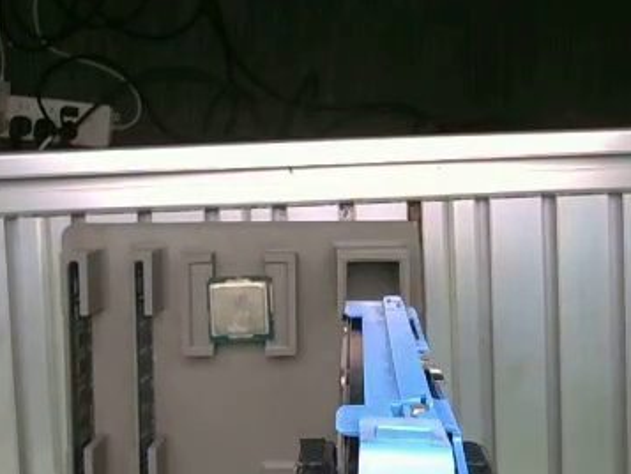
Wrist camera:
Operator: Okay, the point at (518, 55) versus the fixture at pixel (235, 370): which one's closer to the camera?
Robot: fixture at pixel (235, 370)
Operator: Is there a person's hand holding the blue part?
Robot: No, no hand is visible.
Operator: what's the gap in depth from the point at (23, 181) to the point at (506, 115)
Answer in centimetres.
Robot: 80.9
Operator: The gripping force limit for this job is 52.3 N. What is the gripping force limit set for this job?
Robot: 52.3 N
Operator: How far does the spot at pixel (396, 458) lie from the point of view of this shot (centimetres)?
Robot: 12.4
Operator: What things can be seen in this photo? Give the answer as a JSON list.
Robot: ["grey holder board", "silver processor chip", "blue plastic part", "dark gripper fingertips", "memory-stick-like strips", "ribbed metal surface", "power strip", "cables"]
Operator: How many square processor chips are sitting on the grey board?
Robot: There is one processor chip on the grey board.
